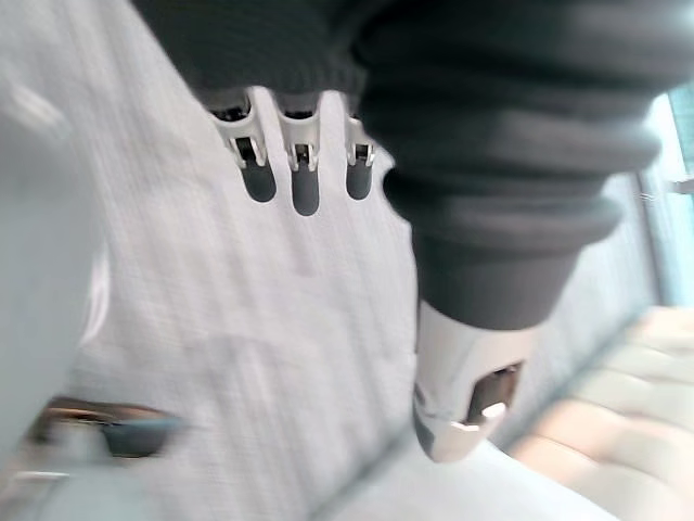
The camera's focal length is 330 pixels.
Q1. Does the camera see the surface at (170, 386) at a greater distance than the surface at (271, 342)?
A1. No.

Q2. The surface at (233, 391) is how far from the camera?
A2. About 55.8 cm.

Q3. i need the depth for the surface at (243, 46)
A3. About 6.5 cm.

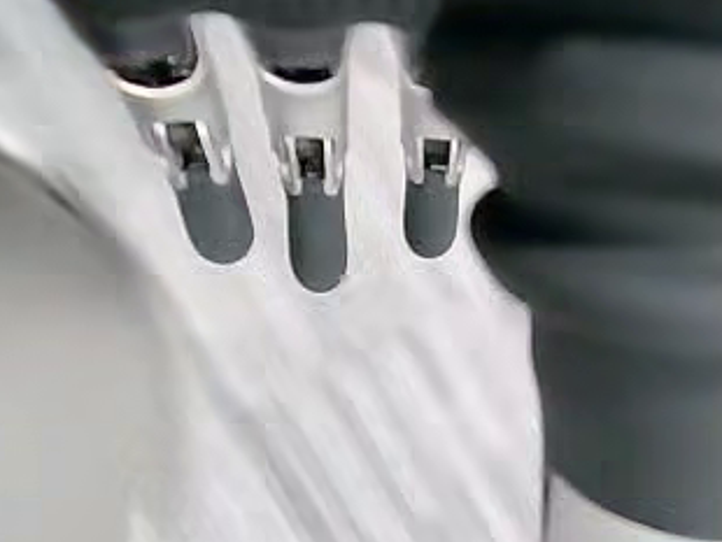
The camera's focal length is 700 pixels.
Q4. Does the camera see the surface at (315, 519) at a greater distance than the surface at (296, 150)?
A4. Yes.

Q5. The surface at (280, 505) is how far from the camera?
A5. About 63.3 cm.

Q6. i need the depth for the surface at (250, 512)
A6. About 62.0 cm.

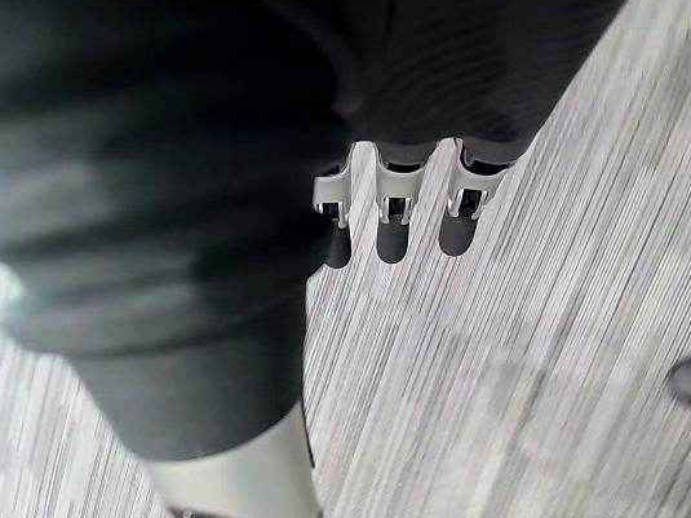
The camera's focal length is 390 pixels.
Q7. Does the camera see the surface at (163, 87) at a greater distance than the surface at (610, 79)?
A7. No.

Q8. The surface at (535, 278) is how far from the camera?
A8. About 51.8 cm.

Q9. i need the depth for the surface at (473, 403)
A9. About 53.8 cm.

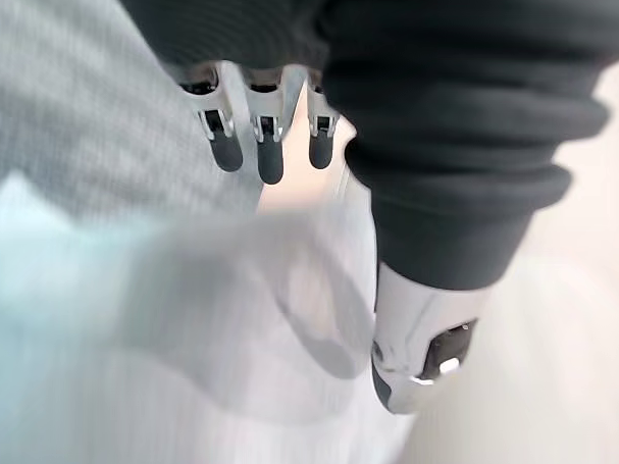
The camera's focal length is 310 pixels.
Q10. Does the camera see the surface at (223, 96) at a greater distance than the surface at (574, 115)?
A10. Yes.

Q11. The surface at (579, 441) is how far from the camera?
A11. About 11.5 cm.

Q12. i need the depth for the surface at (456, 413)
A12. About 12.5 cm.

